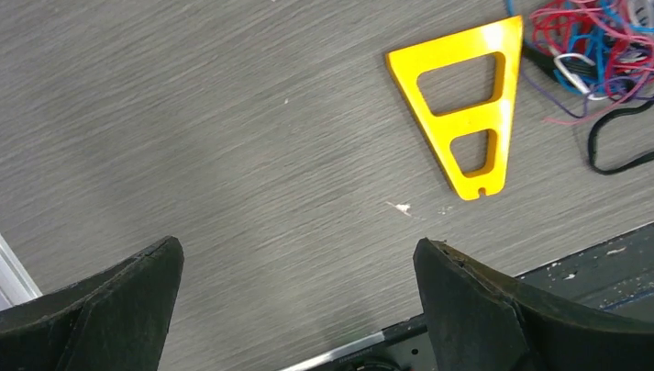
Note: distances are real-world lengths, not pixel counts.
point (161,136)–point (313,264) distance	6 inches
point (28,137) ↔ point (586,58) distance	16 inches
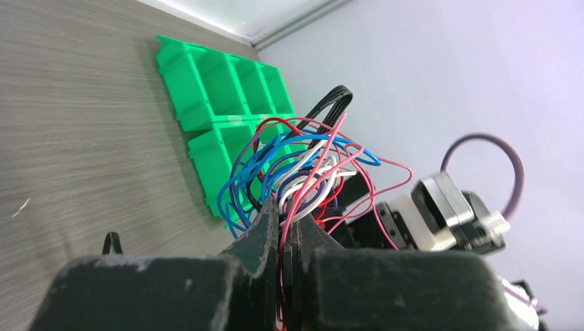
point (181,38)–point (130,189) distance	14 inches
point (214,92) ↔ point (120,61) distance	7 inches
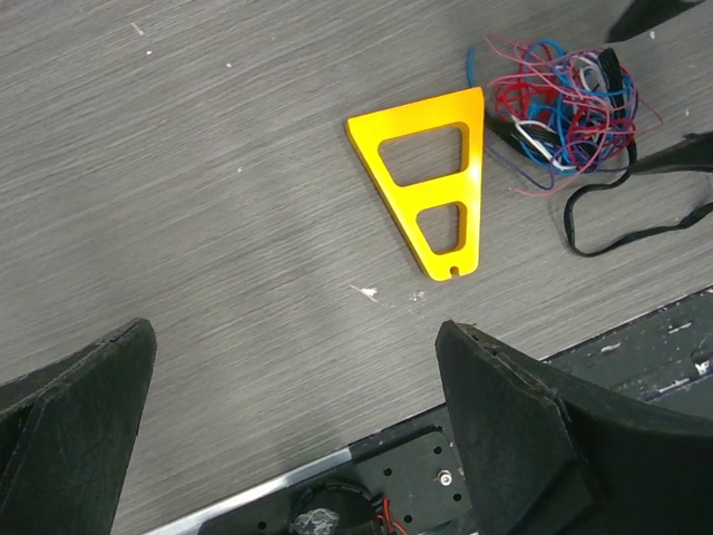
point (426,436)–point (337,370) distance	3 inches
point (62,337) ↔ point (516,344) distance	13 inches
